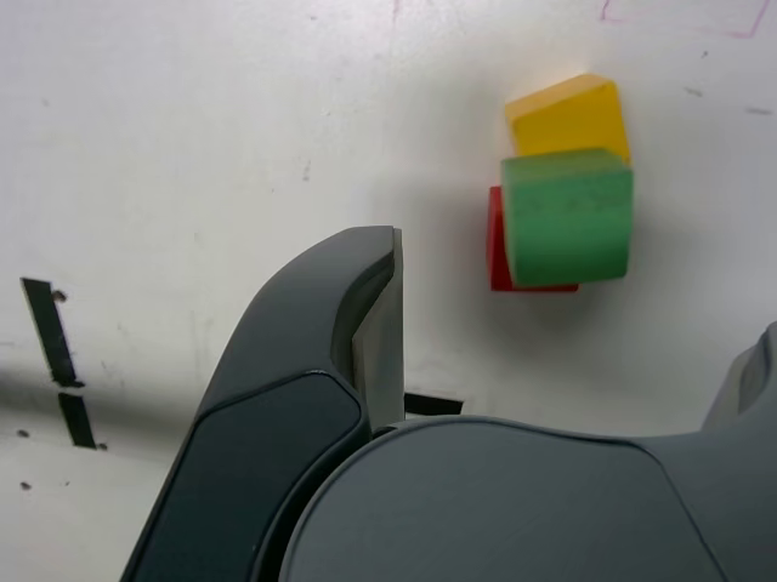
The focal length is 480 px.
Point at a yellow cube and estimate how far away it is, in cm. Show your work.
Pixel: (571, 117)
Edges: (505, 110), (622, 119)
Apparent span = sqrt((622 - 505)^2 + (119 - 110)^2) = 117 px
Physical span: about 4.7 cm
Depth = focal length * physical span / apparent span = 480 * 4.7 / 117 = 19.3 cm
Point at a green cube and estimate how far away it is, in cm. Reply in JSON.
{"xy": [568, 215], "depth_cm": 16.1}
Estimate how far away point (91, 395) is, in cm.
34.8
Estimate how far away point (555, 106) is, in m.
0.185
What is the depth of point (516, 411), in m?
0.310
